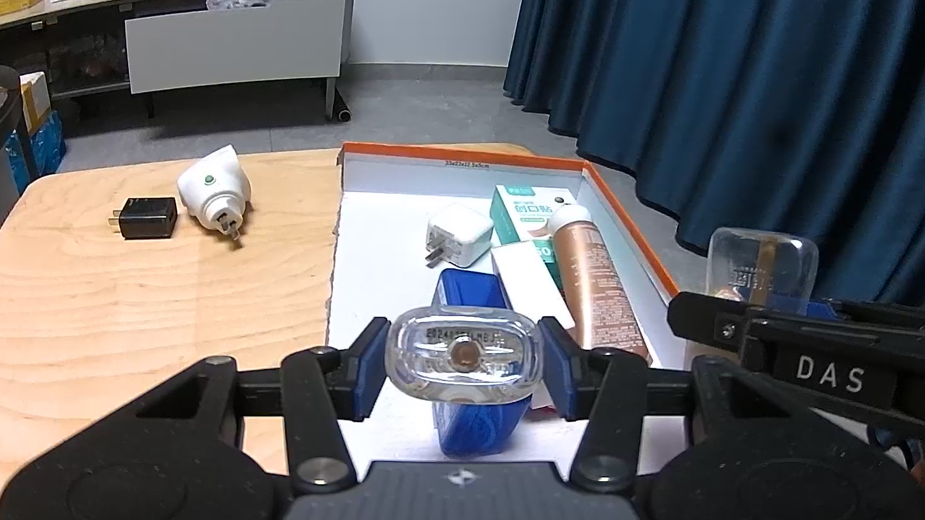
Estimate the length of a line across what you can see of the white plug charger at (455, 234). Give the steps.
True size ≈ 4.8 cm
Edge pixels: (426, 234), (491, 236)
Size in the image = √((491 - 426)² + (236 - 234)²) = 65 px
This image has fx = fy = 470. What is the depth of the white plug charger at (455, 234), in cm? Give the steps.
Depth = focal length × true size / size in the image = 470 × 4.8 / 65 = 34.7 cm
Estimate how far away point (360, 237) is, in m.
0.357
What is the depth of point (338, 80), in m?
1.691
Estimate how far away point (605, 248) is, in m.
0.315
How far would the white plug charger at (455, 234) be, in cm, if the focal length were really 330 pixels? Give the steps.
Depth = focal length × true size / size in the image = 330 × 4.8 / 65 = 24.4 cm
